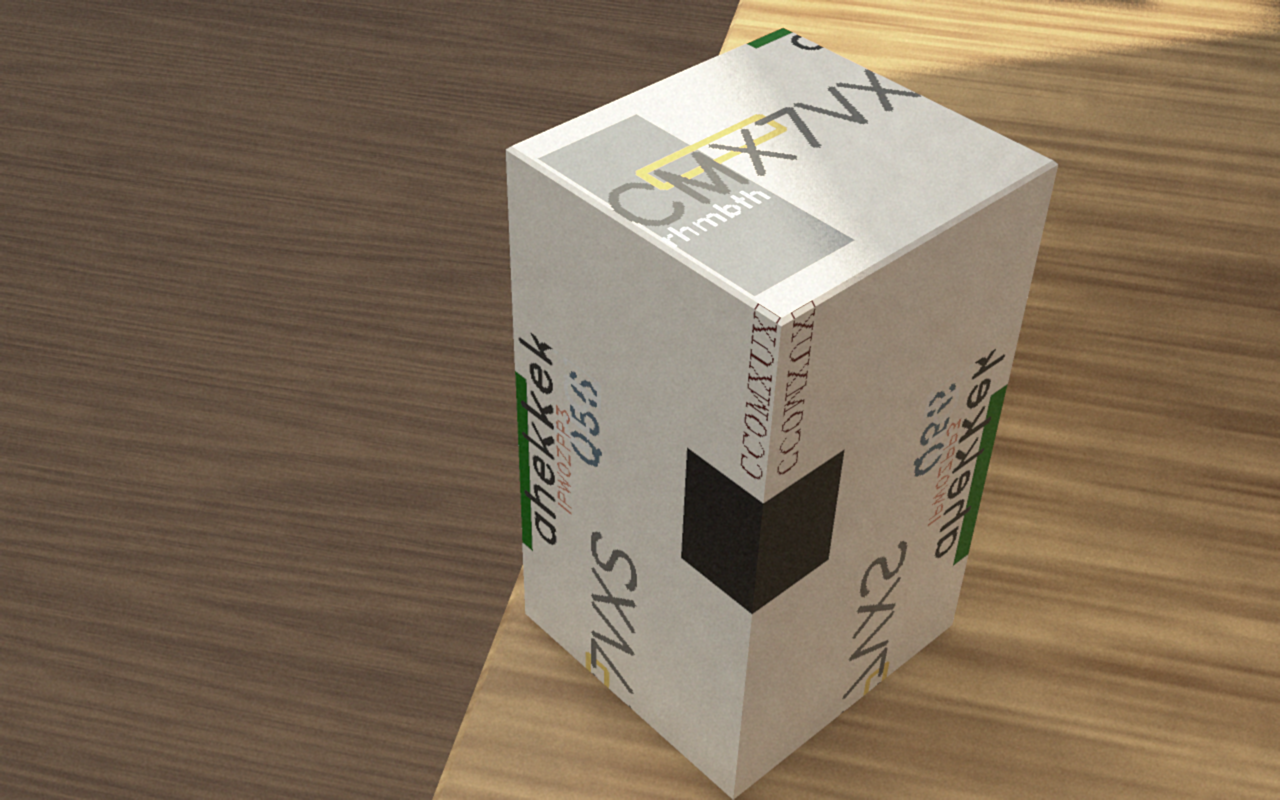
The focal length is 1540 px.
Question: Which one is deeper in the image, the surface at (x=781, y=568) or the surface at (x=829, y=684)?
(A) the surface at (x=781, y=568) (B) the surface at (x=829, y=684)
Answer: (B)

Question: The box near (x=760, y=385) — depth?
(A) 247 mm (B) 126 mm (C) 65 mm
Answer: (A)

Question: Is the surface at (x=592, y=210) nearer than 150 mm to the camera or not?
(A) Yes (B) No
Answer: (B)

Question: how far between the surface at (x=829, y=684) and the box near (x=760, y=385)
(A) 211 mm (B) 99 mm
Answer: (B)

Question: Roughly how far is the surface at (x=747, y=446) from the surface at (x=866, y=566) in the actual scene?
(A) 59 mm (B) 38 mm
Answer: (A)

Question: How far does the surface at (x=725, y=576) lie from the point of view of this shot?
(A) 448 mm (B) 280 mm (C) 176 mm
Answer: (B)

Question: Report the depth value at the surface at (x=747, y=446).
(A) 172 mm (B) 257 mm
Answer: (B)

